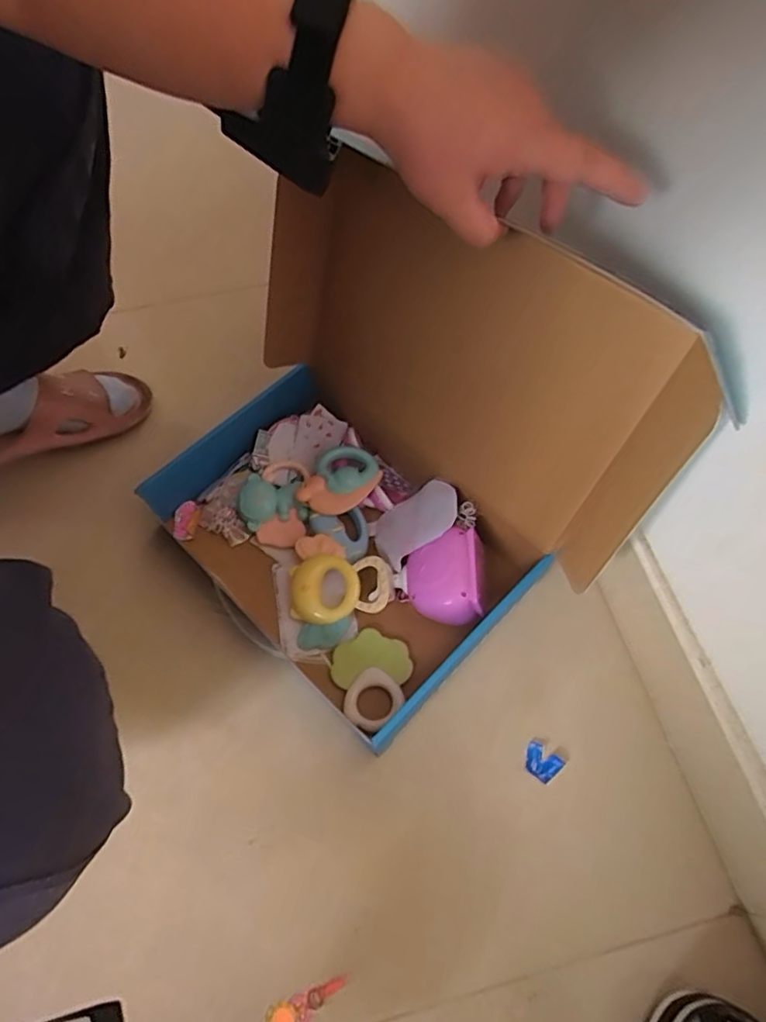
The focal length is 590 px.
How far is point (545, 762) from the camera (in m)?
0.506
